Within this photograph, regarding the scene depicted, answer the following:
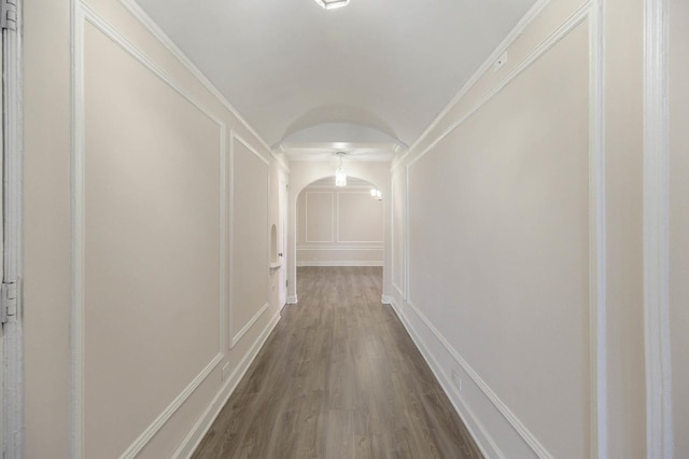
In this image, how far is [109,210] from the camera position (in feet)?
4.10

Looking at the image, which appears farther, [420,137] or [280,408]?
[420,137]

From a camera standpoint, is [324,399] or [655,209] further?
[324,399]

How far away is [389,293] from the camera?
575 centimetres

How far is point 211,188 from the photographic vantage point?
2.22 m

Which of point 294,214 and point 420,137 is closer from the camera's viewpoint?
point 420,137

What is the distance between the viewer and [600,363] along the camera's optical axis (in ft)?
3.39

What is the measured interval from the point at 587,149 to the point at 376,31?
4.82ft

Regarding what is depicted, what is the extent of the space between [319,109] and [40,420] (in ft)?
10.6

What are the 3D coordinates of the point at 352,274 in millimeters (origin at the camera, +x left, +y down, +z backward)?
(-242, 1341, -8984)

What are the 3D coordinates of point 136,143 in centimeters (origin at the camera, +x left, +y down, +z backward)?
(98, -40, -141)

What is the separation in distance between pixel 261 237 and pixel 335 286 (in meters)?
4.05

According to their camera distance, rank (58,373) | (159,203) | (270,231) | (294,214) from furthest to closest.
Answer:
(294,214) > (270,231) > (159,203) > (58,373)

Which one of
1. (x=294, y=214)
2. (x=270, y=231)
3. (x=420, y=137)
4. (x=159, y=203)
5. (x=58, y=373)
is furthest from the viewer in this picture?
(x=294, y=214)

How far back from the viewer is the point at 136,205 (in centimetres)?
141

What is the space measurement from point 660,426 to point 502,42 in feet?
5.86

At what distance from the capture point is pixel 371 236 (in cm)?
1043

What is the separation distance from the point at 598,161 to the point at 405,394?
2.34 meters

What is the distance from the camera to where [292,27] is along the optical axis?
1.90 metres

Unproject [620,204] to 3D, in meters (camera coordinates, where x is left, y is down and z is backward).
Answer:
(-0.90, -0.08, -0.97)

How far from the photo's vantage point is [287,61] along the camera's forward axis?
89.5 inches

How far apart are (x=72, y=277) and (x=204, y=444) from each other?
1.58 metres

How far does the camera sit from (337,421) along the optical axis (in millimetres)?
2254
